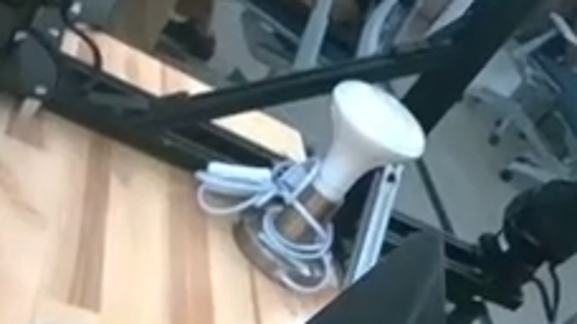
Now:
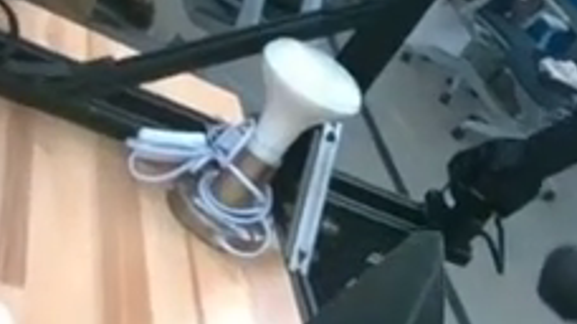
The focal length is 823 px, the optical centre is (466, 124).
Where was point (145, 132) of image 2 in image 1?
[214, 166]
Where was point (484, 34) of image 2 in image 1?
[535, 76]
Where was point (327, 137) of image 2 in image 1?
[388, 179]
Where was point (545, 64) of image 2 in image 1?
out of view
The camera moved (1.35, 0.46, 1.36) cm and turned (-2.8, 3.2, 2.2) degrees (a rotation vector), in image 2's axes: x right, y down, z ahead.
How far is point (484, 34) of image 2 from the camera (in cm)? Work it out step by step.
In image 1: (535, 76)
Lens distortion: small
With the camera's turn undone = (535, 76) rotated by (2.8, -3.2, -2.2) degrees = (486, 34)
Parallax in x = 486 − 484 = 2 px, too small to triangulate
Estimated depth ≈ 477.3 cm
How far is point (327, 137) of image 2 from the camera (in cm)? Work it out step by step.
In image 1: (388, 179)
Lens distortion: small
With the camera's turn undone = (388, 179) rotated by (2.8, -3.2, -2.2) degrees = (343, 143)
Parallax in x = 343 − 327 = 16 px
Pixels from centre = 343 − 466 = -123 px
Depth = (focal length × move right − pixels from centre × move ahead) ÷ parallax = (823 × 1.35 − (-123) × 1.36) ÷ 16 = (1111.05 − (-167.28)) ÷ 16 = 1278.33 ÷ 16 = 79.9 cm
